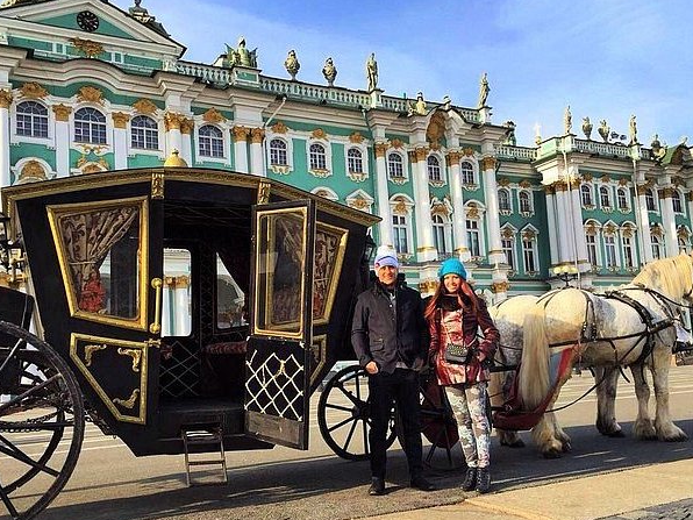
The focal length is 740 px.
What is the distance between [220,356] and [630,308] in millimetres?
4872

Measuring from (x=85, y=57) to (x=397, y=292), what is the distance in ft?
73.8

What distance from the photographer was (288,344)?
6.03 metres

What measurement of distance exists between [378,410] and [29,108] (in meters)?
22.6

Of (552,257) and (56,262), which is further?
(552,257)

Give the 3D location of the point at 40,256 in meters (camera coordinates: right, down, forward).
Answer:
(-2.31, -0.03, 5.55)

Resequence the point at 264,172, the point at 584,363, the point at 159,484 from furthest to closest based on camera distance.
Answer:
the point at 264,172 > the point at 584,363 > the point at 159,484

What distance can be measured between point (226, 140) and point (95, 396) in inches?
941

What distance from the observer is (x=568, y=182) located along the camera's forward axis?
39.6 metres

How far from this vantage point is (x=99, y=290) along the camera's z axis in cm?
573

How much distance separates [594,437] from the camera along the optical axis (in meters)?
9.34

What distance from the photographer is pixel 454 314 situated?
20.7 ft

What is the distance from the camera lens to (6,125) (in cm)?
2412

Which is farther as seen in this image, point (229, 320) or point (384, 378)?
point (229, 320)

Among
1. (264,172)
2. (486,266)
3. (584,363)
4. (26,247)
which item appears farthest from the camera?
(486,266)

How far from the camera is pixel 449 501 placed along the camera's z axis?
18.9ft

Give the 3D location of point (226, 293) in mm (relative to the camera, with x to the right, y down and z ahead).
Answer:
(-1368, 383, 8388)

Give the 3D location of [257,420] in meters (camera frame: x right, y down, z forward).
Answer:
(-0.73, 1.32, 6.07)

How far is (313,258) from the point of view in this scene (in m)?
6.08

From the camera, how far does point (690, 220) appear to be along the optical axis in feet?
146

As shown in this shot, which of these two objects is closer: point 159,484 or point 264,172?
point 159,484

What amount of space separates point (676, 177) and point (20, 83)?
3631 centimetres

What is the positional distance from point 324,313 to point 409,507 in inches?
73.8
